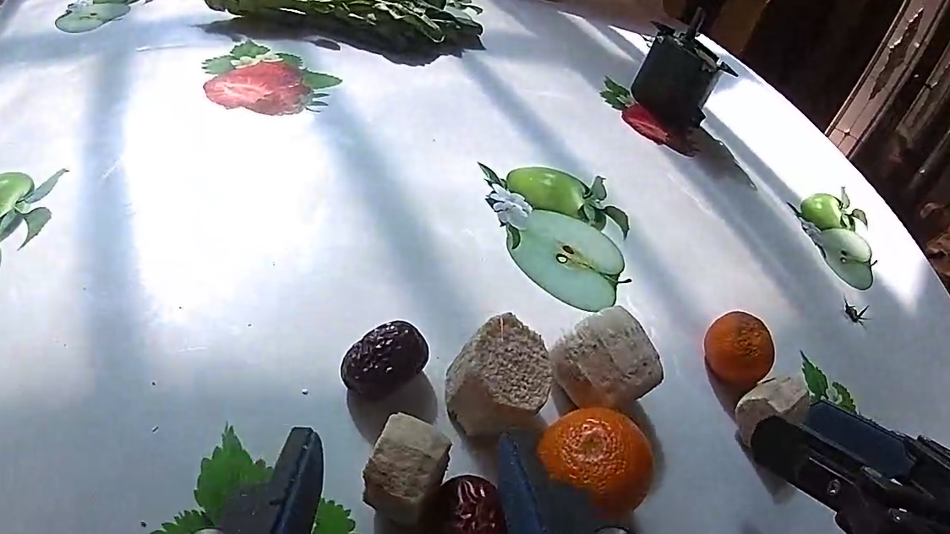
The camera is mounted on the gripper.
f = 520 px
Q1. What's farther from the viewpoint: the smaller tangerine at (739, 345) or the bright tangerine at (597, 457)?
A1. the smaller tangerine

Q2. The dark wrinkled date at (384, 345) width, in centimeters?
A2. 1.9cm

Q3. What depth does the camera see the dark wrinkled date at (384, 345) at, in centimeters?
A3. 15.1cm

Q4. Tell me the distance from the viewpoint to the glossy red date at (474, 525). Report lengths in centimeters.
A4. 12.3cm

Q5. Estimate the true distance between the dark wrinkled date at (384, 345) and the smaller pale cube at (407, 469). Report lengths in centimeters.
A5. 4.2cm

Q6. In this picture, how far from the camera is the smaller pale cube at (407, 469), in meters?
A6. 0.120m

